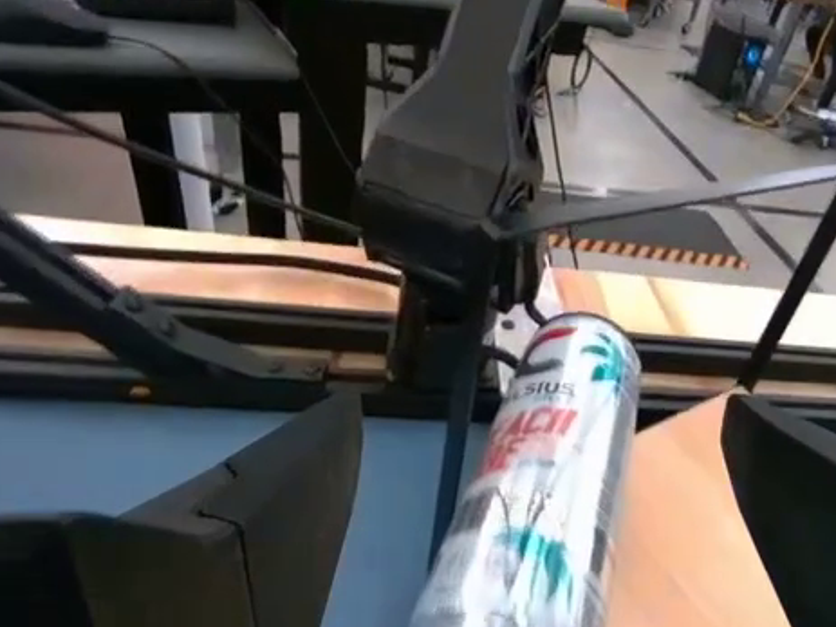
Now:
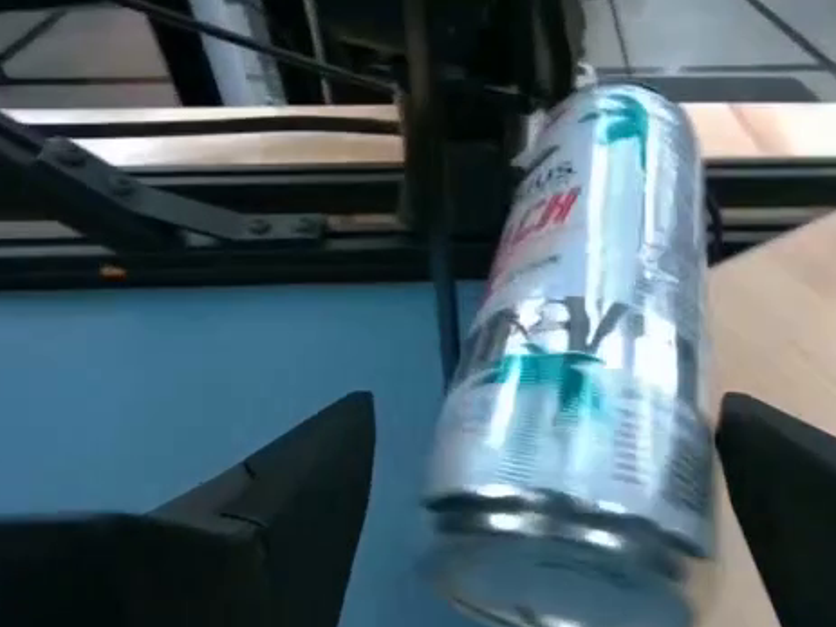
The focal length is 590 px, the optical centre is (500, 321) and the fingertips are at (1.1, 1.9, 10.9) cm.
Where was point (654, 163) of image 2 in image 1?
[619, 399]
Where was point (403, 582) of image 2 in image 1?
out of view
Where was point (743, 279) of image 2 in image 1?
[649, 451]
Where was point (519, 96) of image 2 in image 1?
[499, 299]
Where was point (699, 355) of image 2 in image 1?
[607, 539]
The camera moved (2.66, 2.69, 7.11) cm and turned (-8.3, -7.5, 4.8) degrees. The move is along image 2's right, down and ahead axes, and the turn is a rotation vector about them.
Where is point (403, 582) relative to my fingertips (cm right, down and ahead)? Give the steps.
In image 1: out of view, so can't triangulate
Depth: about 16.4 cm
Right of the camera = (x - centre x) * depth / focal length = (403 - 500) * 16.4 / 590 = -2.7 cm
Down from the camera = (y - centre y) * depth / focal length = (582 - 321) * 16.4 / 590 = 7.3 cm
Offset = (right, down, depth) - fingertips = (-2.7, 7.3, 16.4) - (1.1, 1.9, 10.9) = (-3.8, 5.4, 5.5) cm
Between the fingers? no
